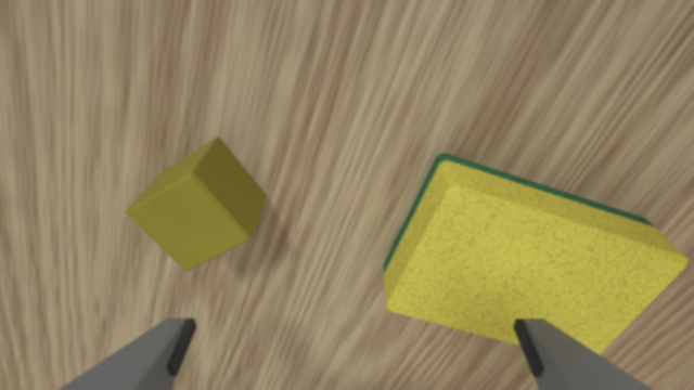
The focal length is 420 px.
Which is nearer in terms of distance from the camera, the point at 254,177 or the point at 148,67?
the point at 148,67

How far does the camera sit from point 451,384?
9.30 inches

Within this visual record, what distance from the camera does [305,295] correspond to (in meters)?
0.20

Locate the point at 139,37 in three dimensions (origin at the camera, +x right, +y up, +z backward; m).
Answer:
(-0.071, 0.054, -0.145)

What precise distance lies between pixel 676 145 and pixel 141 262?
229mm

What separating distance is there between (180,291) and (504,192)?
15.6 cm

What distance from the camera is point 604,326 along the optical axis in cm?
17.0

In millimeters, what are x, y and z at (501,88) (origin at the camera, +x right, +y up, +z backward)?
(55, 38, -150)

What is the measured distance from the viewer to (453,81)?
149 millimetres

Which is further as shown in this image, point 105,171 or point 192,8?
point 105,171

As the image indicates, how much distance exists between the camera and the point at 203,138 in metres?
0.16

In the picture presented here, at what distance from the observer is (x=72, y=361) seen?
23.6 cm

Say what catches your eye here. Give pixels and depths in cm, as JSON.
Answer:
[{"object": "cube", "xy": [200, 206], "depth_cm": 14.2}, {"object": "sponge", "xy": [523, 257], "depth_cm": 15.3}]

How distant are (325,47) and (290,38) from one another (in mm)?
12

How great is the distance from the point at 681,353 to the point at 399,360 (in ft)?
0.48

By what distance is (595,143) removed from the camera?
0.524 ft

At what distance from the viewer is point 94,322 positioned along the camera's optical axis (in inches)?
8.61

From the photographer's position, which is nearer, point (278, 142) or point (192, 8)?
point (192, 8)
